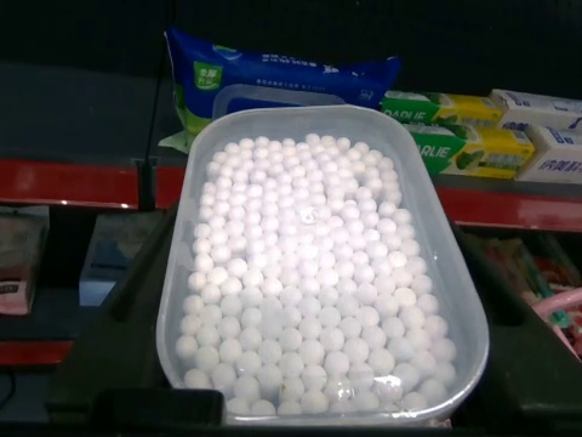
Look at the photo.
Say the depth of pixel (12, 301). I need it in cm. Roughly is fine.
62
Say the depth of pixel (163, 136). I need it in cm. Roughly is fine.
38
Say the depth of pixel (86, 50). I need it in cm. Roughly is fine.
44
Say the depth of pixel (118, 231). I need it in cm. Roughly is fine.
73
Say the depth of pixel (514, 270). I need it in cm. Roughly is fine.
94
